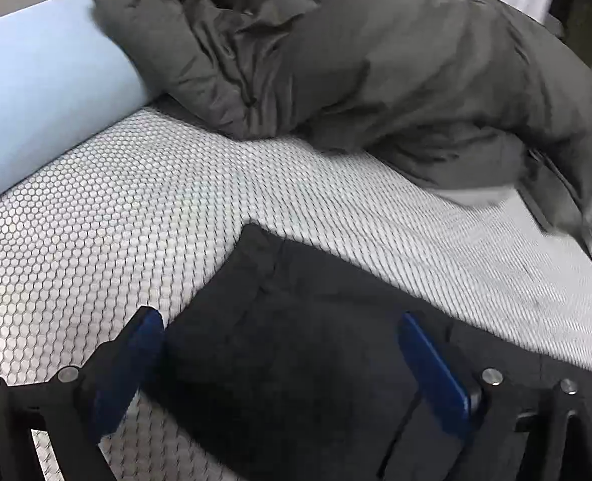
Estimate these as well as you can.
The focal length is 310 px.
If I'm looking through this camera, how far away is the point at [72, 258]? Use a full sentence.
Looking through the camera, the point at [72, 258] is about 21.3 cm away.
Checking: how far is the point at [113, 442] from my camera right now? Use a full sentence.
In this image, the depth of the point at [113, 442] is roughly 14.2 cm.
Which is the more faraway one, the point at [207, 82] or the point at [69, 304]? Use a full sentence.
Between the point at [207, 82] and the point at [69, 304], the greater distance from the camera belongs to the point at [207, 82].
Can you measure the point at [426, 162] to the point at [113, 442]? Use a full sentence.
The distance separating the point at [426, 162] and the point at [113, 442] is roughly 45.7 cm.
Which lies at the greater depth: the point at [133, 139] or the point at [351, 446]? Use a full sentence.
Of the point at [133, 139] and the point at [351, 446], the more distant from the viewpoint is the point at [133, 139].
